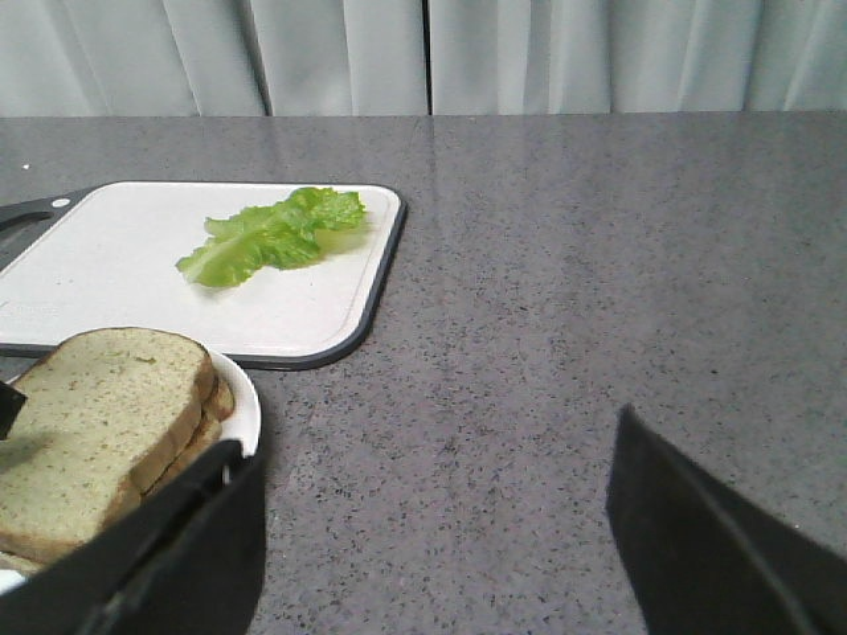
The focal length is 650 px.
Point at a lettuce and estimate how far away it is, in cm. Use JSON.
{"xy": [274, 234], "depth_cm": 51.5}
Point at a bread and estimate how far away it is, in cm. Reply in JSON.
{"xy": [110, 416], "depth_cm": 34.1}
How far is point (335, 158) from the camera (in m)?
0.68
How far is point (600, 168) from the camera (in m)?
0.62
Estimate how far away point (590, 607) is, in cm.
28.7
